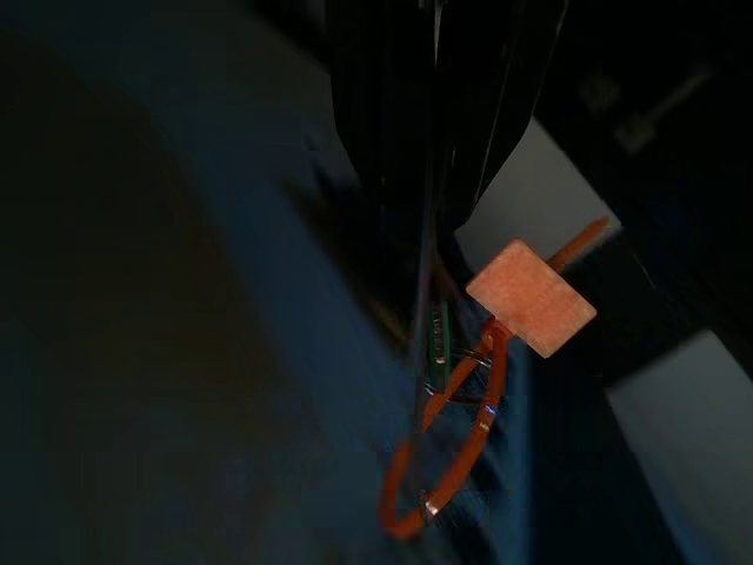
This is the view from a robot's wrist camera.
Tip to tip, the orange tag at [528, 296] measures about 45 mm.
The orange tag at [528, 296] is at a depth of 192 mm.
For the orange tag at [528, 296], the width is 30 mm.
